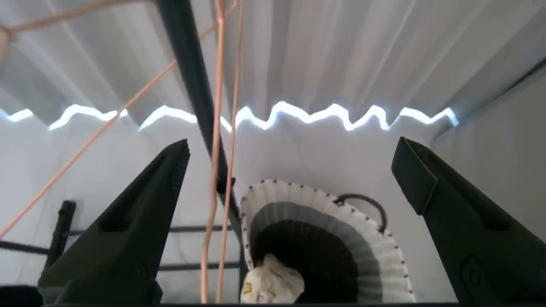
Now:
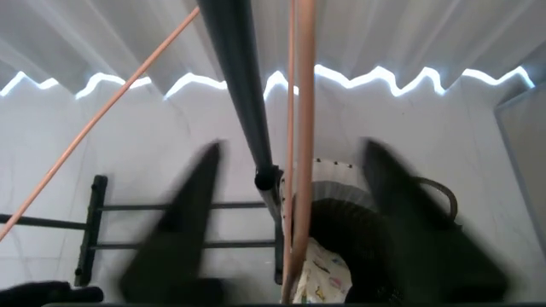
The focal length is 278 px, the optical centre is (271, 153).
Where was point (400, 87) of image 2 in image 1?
[352, 122]
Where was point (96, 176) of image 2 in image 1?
[65, 202]
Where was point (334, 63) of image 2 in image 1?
[295, 101]
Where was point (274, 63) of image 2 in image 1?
[242, 101]
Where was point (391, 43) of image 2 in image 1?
[340, 86]
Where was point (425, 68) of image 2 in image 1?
[373, 106]
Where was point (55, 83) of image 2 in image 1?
[29, 115]
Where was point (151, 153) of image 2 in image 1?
[122, 180]
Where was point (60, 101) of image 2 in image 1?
[32, 132]
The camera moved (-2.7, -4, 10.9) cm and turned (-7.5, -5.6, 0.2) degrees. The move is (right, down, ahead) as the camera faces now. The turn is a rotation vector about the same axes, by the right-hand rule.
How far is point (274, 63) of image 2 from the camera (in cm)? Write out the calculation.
Match in image 1: (242, 101)
Lens distortion: small
Corrected for the turn = (242, 101) rotated by (7.5, 5.6, -0.2) degrees = (269, 63)
Disparity in x = 269 - 274 = -5 px, too small to triangulate
Estimated depth: about 107.9 cm
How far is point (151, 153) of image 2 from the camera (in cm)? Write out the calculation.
Match in image 1: (122, 180)
Lens distortion: small
Corrected for the turn = (122, 180) rotated by (7.5, 5.6, -0.2) degrees = (156, 144)
Disparity in y = 144 - 153 = -9 px, too small to triangulate
Estimated depth: about 114.6 cm
